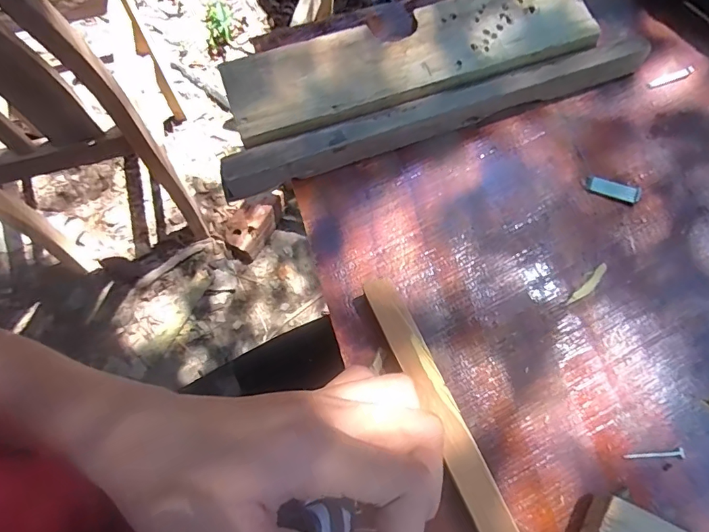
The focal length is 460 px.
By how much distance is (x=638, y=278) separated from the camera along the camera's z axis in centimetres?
27.0

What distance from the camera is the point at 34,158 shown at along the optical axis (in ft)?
2.773

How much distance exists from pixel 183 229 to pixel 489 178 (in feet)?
3.607

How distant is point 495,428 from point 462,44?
0.235m

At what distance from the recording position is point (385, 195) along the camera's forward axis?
0.956 ft

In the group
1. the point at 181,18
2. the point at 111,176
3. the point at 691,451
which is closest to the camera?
the point at 691,451

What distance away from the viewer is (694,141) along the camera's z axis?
0.302m

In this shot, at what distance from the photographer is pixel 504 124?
30.8cm

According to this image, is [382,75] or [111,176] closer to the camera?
[382,75]

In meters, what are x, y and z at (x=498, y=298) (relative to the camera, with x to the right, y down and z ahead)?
(0.083, 0.019, 0.267)

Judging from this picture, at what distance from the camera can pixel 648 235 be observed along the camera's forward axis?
0.278 metres

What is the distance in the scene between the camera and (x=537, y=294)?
0.267 m

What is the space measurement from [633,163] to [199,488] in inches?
12.08

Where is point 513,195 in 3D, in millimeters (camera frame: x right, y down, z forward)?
(100, -44, 288)

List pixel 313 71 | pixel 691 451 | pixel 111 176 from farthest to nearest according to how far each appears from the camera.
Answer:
pixel 111 176
pixel 313 71
pixel 691 451

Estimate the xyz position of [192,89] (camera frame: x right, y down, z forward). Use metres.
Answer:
(-0.497, -0.539, 1.411)

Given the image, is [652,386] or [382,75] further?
[382,75]

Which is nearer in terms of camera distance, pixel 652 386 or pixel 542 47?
pixel 652 386

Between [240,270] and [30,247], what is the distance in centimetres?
57.3

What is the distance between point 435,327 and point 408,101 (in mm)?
142

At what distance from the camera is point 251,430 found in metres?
0.181

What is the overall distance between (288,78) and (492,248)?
0.164 metres

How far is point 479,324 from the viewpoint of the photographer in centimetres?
26.0
